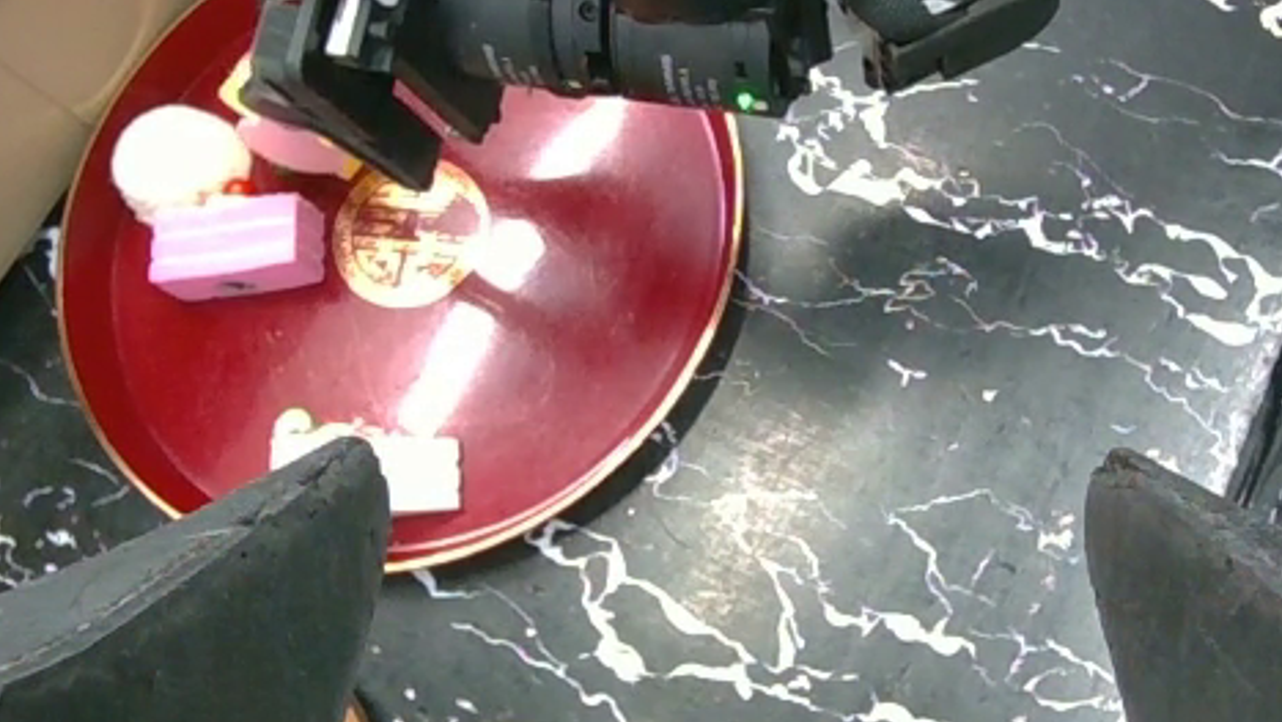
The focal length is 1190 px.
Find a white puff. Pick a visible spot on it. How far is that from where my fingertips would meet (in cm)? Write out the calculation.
Where the fingertips would meet: at (730, 466), depth ≈ 14.9 cm
White puff: at (177, 160), depth ≈ 51.7 cm
Ahead = object depth − fingertip depth = 51.7 − 14.9 = 36.8 cm
Right of the fingertips ≈ -24.8 cm
Down from the fingertips ≈ -8.9 cm
Straight-line distance = √(ahead² + right² + down²) = √(36.8² + (-24.8)² + (-8.9)²) = 45.3 cm
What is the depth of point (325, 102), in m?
0.334
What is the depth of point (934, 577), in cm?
45.8
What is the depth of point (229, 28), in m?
0.557
